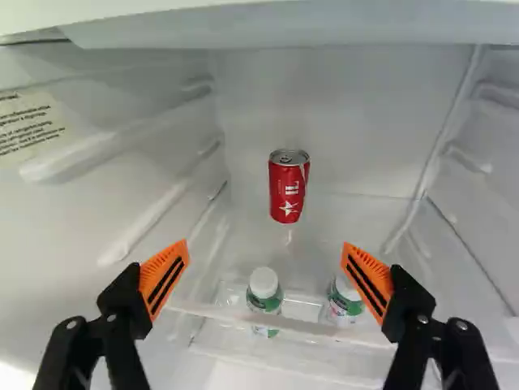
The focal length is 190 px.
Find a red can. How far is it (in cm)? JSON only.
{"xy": [289, 166], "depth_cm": 24.8}
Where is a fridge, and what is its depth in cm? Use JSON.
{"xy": [159, 110], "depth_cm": 20.8}
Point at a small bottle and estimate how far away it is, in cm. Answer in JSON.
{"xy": [345, 306], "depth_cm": 26.5}
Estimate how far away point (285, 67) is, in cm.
29.1
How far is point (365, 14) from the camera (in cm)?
6.7
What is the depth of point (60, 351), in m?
0.084
